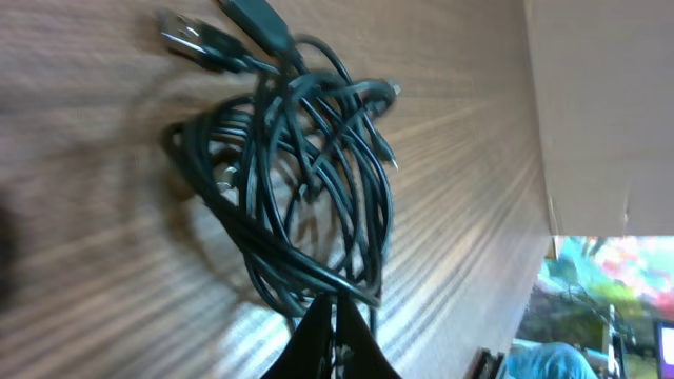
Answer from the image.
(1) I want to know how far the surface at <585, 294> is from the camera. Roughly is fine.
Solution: 76 in
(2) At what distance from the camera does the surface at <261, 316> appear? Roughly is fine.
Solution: 5 in
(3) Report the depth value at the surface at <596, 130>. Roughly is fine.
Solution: 21 in
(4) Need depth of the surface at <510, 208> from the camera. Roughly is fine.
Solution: 16 in
